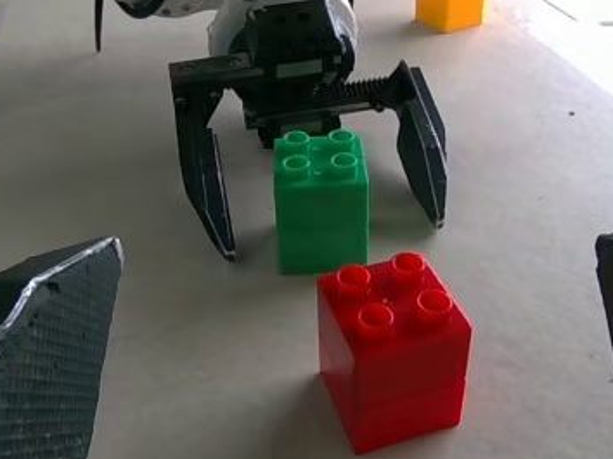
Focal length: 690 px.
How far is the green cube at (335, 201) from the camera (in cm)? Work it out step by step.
Actual span ≈ 3.0 cm
Opposite edges: (276, 201), (367, 201)
Apparent span = 367 − 276 = 91 px
Distance = focal length × actual span / apparent span = 690 × 3.0 / 91 = 22.7 cm
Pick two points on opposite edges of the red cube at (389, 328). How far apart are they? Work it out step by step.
Actual span ≈ 4.6 cm
Opposite edges: (371, 266), (420, 434)
Apparent span = √((420 − 371)² + (434 − 266)²) = 175 px
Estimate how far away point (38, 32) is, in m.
0.440
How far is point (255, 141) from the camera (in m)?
0.316
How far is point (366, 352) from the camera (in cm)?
16.2
